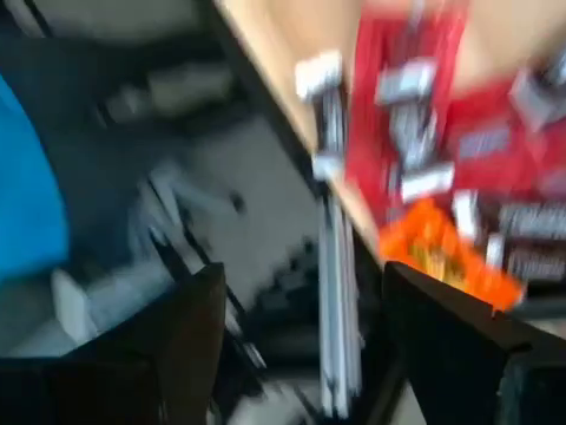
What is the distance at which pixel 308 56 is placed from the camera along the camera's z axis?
0.259m

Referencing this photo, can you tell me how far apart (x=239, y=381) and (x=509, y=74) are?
0.409 metres

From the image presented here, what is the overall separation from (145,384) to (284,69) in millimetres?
253

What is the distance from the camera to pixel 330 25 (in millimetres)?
241

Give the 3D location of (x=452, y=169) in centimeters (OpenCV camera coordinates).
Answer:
(10.2, -2.6, 23.3)

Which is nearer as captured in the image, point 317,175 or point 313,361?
point 317,175

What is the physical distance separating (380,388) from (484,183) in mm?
143

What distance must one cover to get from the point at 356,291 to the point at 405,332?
20.6 cm

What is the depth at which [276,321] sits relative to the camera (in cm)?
41.8

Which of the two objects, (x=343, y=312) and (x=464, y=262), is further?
(x=343, y=312)

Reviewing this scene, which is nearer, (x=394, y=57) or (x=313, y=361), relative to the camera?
(x=394, y=57)

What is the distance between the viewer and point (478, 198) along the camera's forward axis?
0.233 metres

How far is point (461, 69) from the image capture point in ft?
0.702

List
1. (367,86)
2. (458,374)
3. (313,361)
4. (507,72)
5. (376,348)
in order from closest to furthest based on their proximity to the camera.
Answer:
(458,374)
(507,72)
(367,86)
(376,348)
(313,361)

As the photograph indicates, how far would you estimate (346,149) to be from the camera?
0.263 metres

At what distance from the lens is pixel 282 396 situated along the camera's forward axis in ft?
1.587

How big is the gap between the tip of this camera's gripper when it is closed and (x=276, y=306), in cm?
33.2

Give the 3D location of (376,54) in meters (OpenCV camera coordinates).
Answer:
(0.056, -0.094, 0.228)

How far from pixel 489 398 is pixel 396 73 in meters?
0.191

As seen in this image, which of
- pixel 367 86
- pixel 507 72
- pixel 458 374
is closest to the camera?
pixel 458 374

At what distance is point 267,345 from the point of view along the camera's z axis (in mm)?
432

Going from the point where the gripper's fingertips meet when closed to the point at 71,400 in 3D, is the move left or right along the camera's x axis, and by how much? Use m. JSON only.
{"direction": "left", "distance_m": 0.029}

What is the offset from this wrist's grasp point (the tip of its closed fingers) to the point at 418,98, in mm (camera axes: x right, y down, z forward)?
(66, -81, 103)

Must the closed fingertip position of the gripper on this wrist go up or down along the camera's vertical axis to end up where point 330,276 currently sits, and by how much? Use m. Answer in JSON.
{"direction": "down", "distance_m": 0.030}

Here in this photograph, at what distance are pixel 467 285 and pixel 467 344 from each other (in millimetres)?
198

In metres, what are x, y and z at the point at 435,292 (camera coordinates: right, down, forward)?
(0.034, 0.018, 0.085)

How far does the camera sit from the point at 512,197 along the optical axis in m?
0.223
